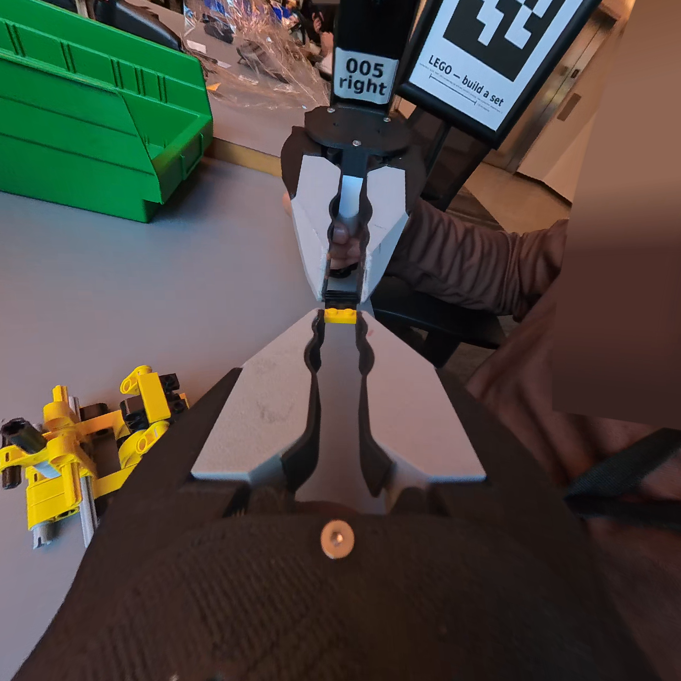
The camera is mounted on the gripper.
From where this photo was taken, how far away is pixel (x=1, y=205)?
Pixel (x=1, y=205) appears at a camera distance of 230 mm.

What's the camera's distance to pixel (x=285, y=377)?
The distance from the camera to pixel (x=285, y=377) comes out to 91 mm.

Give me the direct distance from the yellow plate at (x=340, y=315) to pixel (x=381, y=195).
The real-world distance between the yellow plate at (x=340, y=315) and pixel (x=381, y=195) is approximately 83 mm.

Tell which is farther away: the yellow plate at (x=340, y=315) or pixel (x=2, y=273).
Ranking the yellow plate at (x=340, y=315) and pixel (x=2, y=273) by depth, the farther comes out as pixel (x=2, y=273).

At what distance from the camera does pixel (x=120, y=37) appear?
The distance from the camera to pixel (x=120, y=37) comes out to 307 mm.

